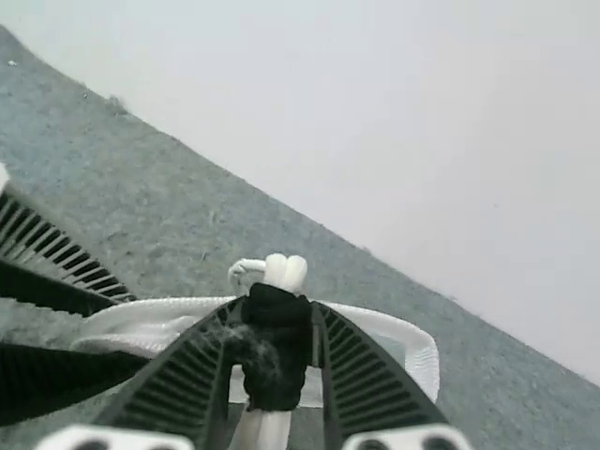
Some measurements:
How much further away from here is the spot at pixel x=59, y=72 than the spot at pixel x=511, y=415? 27.1 cm.
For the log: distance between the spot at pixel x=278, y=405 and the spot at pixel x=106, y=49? 62.8 cm.
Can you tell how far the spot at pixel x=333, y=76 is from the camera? 49.2 cm.
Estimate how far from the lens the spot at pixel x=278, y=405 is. 11.6 cm.
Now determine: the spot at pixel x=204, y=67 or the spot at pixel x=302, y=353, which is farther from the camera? The spot at pixel x=204, y=67.
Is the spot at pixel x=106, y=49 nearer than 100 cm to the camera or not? Yep.
